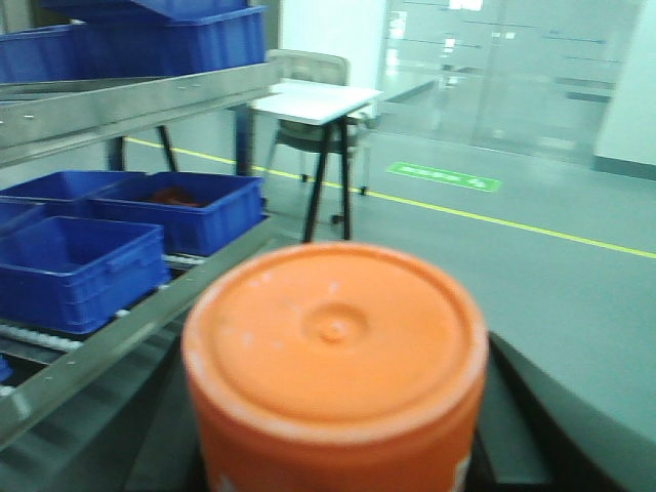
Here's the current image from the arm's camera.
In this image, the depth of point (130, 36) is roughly 139 cm.
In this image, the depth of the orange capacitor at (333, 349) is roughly 8 cm.
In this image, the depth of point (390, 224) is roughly 363 cm.
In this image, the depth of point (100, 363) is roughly 130 cm.
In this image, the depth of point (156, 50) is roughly 138 cm.
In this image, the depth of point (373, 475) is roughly 8 cm.
